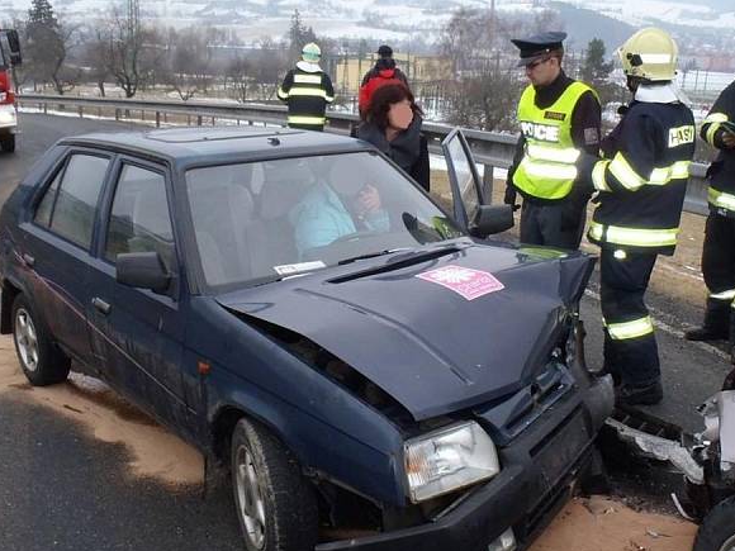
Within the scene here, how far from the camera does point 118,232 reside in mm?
4009

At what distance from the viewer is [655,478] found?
3.72m

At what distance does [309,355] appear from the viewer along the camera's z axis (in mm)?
2882

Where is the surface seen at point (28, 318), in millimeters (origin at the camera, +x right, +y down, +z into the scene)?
(-2160, 275, 5111)

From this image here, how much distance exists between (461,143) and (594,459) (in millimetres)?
2182

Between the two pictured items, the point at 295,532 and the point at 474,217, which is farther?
the point at 474,217

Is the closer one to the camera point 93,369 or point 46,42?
point 93,369

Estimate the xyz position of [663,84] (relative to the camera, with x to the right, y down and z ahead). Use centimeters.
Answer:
(152, -98, 419)

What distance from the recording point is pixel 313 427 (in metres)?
2.72

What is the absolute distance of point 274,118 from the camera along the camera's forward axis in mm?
18992

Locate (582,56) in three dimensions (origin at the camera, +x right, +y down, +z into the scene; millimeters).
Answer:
(17472, -17826, 66405)

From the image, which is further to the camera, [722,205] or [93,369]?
[722,205]

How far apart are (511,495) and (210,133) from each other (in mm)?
2737

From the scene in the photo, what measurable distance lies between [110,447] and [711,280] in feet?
13.0

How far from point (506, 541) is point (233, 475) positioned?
1.15 m

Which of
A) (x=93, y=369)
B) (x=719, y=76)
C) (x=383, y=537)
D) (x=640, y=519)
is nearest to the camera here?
(x=383, y=537)

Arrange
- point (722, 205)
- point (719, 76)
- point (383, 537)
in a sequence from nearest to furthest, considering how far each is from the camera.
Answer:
1. point (383, 537)
2. point (722, 205)
3. point (719, 76)

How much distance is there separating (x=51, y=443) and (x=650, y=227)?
3.43m

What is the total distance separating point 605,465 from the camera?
3798mm

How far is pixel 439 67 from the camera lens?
59.3 m

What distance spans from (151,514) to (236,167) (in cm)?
164

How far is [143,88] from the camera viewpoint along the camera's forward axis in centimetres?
7158

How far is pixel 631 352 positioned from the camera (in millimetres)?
4393
